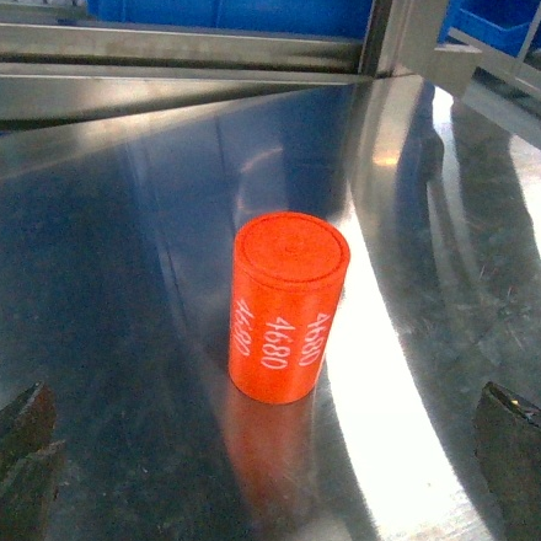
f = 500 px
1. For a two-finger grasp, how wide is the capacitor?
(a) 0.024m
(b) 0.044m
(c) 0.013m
b
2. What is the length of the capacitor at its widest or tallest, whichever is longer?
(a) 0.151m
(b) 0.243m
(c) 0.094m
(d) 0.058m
c
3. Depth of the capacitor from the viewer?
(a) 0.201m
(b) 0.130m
a
